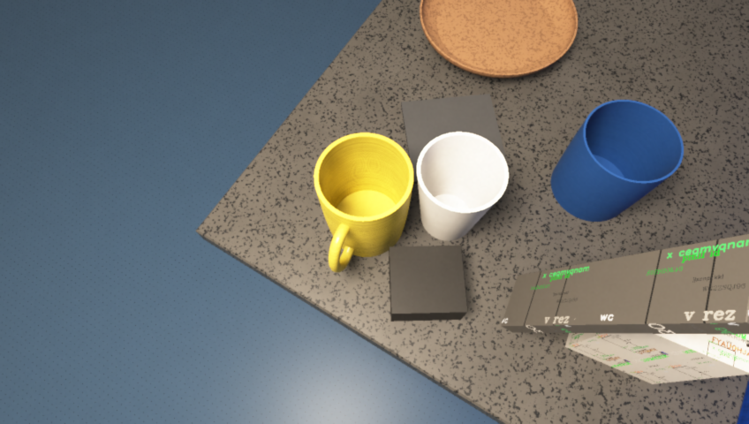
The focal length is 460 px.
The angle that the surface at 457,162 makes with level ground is 83°.
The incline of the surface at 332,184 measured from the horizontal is 88°.
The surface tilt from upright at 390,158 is 1°.
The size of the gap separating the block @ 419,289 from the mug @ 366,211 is 0.5 centimeters.
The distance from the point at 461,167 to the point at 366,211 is 11.1 centimeters.
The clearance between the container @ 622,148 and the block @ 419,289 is 12.9 centimeters.
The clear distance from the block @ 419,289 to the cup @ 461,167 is 1.4 centimeters.
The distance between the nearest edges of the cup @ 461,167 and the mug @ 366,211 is 0.4 centimeters.
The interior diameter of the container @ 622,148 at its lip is 8.5 centimeters.
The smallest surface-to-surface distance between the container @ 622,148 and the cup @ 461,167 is 7.9 centimeters.
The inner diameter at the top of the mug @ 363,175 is 7.8 centimeters.
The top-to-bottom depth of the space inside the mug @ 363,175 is 10.2 centimeters.
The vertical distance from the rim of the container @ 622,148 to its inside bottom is 9.2 centimeters.
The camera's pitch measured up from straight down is 23°.
